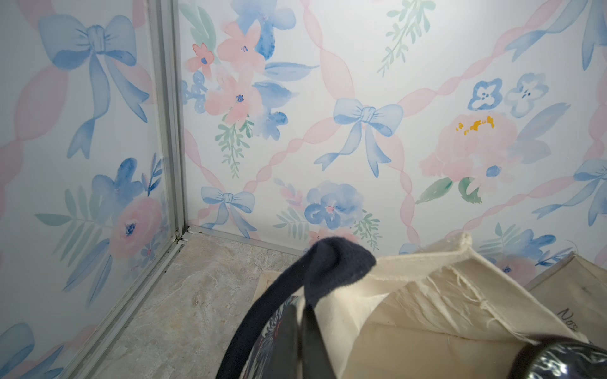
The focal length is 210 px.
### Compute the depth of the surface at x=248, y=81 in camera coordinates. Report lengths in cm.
42.6 cm.

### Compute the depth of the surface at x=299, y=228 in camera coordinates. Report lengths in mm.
That's 587 mm.

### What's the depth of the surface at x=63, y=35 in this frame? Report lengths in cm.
24.1 cm or so.

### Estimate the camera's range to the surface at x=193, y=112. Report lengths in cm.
About 46.0 cm from the camera.

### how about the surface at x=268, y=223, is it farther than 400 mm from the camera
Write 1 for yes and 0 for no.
1

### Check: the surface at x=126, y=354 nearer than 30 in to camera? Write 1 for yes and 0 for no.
1

